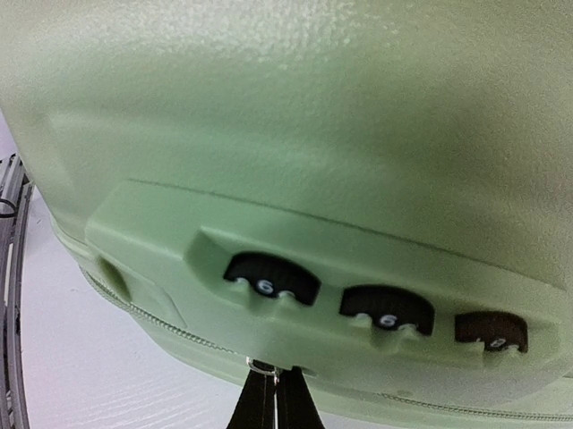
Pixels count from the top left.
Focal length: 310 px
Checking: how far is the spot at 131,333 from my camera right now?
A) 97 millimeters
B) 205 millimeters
B)
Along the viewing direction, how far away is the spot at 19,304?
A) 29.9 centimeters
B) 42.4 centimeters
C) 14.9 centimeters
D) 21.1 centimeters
D)
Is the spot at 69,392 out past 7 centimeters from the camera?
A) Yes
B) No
A)
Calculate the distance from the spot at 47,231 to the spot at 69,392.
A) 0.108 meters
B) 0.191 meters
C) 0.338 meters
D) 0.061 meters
B)
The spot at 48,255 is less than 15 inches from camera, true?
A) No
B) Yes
B)
